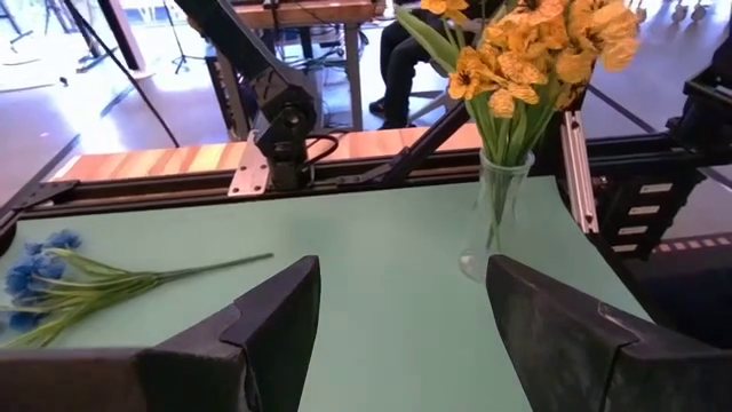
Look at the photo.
From the viewpoint of this photo, the spot at pixel (220, 187) is 545 millimetres away.
From the viewpoint of this photo, the spot at pixel (540, 339) is 78 millimetres away.
From the viewpoint of this photo, the spot at pixel (233, 84) is 1643 millimetres away.
From the viewpoint of this photo, the spot at pixel (493, 294) is 100 millimetres away.
From the viewpoint of this photo, the spot at pixel (297, 44) is 2969 millimetres away.
